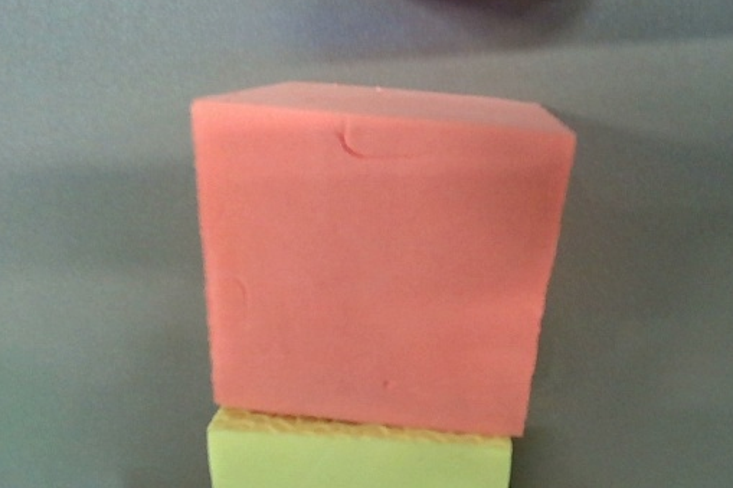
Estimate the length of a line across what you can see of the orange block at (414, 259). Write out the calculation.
Real size ≈ 6.0 cm
Edge pixels: (201, 240), (548, 271)
Size in pixels = √((548 - 201)² + (271 - 240)²) = 348 px
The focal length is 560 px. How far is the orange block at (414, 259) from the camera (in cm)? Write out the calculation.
Distance from the camera = focal length · real size / size in pixels = 560 · 6.0 / 348 = 9.7 cm
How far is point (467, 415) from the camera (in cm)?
10.1
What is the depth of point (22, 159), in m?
0.15
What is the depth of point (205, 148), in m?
0.09
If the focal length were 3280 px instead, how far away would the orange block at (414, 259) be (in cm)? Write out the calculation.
Distance from the camera = focal length · real size / size in pixels = 3280 · 6.0 / 348 = 56.6 cm
